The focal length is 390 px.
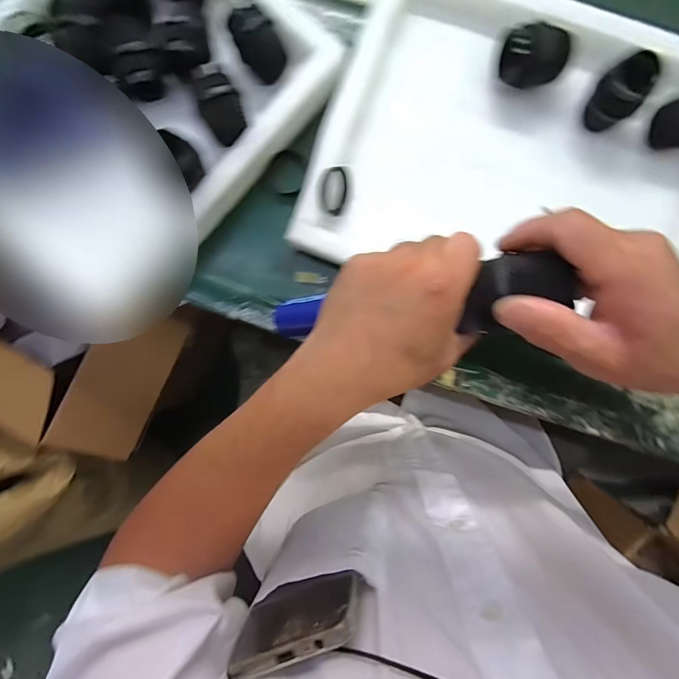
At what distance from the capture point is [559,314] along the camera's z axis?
20.2cm

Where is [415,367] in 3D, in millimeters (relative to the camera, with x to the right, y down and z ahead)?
(45, 16, 230)

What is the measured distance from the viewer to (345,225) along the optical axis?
14.93 inches

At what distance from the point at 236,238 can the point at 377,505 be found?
0.963 ft

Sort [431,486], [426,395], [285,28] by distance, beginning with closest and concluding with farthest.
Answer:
[431,486]
[285,28]
[426,395]

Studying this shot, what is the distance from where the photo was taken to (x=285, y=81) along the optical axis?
37.7cm

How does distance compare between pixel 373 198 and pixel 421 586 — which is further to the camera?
pixel 373 198

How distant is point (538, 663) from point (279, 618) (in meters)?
0.139

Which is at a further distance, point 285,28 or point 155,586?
point 285,28

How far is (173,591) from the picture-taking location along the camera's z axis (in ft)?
0.767

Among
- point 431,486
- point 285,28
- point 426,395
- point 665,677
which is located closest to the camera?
point 665,677

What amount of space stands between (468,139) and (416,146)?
0.168ft

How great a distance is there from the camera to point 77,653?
0.215 meters

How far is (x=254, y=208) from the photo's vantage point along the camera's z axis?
0.403m

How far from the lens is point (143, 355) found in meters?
0.667

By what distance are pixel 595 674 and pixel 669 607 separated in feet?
0.188

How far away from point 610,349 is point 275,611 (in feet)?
0.797

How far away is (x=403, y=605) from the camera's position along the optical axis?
22.7 cm

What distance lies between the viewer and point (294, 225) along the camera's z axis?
36.0 centimetres

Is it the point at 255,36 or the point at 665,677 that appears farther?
the point at 255,36

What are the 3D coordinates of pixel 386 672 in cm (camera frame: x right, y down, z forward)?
(2.3, 16.8, 19.5)

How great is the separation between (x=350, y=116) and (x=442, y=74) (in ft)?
0.334

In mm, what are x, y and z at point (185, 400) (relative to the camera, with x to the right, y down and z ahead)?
(-280, 111, 703)
